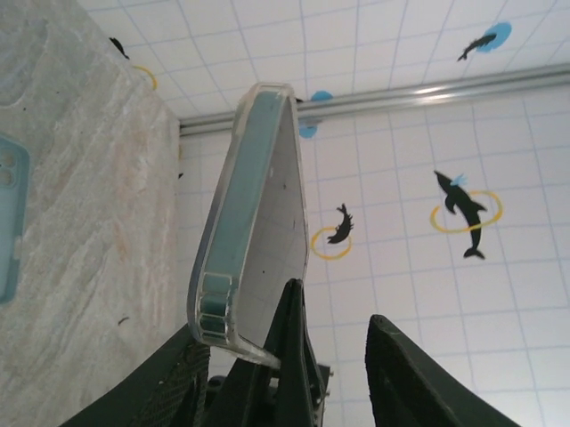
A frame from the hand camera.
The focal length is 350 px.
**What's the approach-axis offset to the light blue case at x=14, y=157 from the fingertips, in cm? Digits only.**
24.8

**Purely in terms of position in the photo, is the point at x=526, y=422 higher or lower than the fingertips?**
lower

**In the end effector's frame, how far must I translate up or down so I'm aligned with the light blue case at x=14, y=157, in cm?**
3.0 down

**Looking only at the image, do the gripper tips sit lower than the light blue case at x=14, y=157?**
yes

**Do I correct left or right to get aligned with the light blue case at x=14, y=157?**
left

